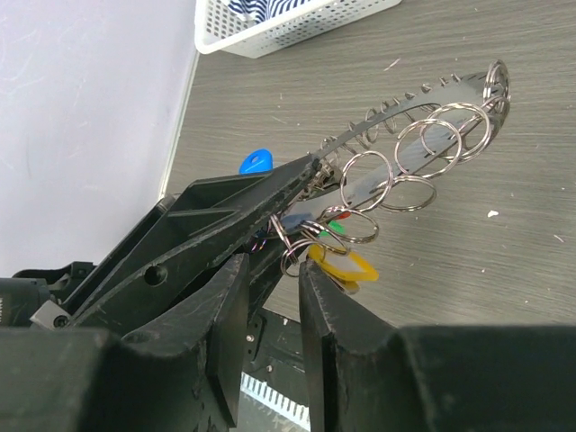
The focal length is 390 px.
Prompt: Drawing a vertical line through the yellow-tagged key near (347, 267), how many of the blue tag near (252, 161) and the yellow-tagged key near (347, 267) lie strictly to its left in the picture: none or one?
Response: one

Prompt: To slide the blue tag near (252, 161) away from the yellow-tagged key near (347, 267), which way do I push it, right or left, from the camera's view?
Response: left

